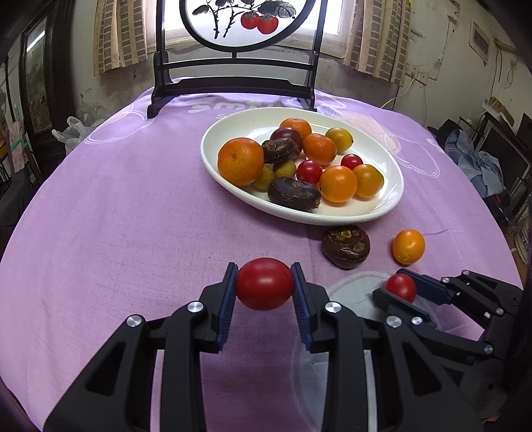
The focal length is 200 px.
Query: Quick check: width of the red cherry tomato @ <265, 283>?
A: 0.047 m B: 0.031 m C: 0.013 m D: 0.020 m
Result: B: 0.031 m
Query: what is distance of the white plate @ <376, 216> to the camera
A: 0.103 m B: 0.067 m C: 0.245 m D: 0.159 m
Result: D: 0.159 m
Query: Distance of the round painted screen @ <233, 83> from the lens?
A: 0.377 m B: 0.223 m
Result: A: 0.377 m
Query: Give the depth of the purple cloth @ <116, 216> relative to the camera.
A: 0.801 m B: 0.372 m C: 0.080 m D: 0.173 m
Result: D: 0.173 m
